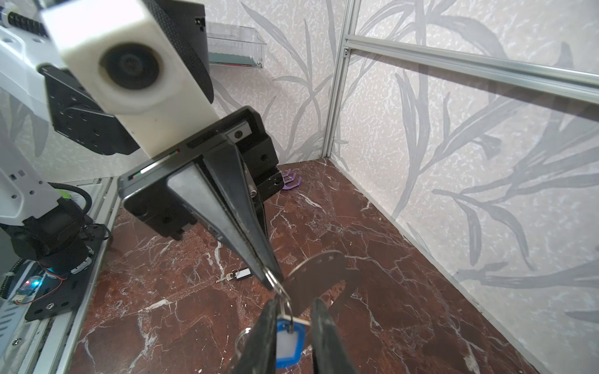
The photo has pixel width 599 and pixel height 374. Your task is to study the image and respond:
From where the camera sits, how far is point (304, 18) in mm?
637

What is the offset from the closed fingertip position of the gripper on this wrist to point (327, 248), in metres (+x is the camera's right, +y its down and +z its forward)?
(0.089, 0.089, 0.428)

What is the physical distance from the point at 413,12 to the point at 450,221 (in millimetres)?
471

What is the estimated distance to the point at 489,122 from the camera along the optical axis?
403 mm

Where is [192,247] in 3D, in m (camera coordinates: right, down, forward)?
(-0.232, 0.129, 0.494)

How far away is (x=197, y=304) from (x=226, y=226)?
370 mm

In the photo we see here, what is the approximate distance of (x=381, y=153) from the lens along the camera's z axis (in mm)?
658

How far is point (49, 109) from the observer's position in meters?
0.185

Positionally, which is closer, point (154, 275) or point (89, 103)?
point (89, 103)

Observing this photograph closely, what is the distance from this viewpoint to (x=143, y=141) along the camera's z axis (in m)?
0.127

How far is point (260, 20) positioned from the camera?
60.0 centimetres

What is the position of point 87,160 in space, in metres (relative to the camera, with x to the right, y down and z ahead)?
(-0.606, -0.080, 0.626)

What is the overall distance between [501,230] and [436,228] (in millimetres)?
129

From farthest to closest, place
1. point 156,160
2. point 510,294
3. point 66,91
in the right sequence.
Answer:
point 510,294 > point 66,91 > point 156,160

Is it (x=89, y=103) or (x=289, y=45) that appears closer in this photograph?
(x=89, y=103)

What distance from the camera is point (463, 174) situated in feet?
1.507

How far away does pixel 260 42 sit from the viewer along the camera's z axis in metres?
0.537

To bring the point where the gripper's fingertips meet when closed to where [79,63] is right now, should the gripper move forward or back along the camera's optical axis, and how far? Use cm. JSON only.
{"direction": "back", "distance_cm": 2.3}

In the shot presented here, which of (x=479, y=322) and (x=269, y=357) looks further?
(x=479, y=322)

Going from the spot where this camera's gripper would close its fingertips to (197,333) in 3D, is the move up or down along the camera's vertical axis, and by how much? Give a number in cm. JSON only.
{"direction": "down", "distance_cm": 18.4}

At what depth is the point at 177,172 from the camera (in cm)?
12.4

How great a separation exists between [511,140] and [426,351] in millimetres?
384

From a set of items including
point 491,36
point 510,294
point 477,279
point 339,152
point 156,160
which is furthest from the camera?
point 339,152

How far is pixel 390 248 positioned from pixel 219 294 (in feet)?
1.354

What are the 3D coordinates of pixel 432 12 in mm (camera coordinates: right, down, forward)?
(310, -362, 462)

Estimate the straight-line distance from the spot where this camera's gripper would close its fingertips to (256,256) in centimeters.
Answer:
2.8

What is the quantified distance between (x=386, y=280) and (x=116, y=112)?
522 millimetres
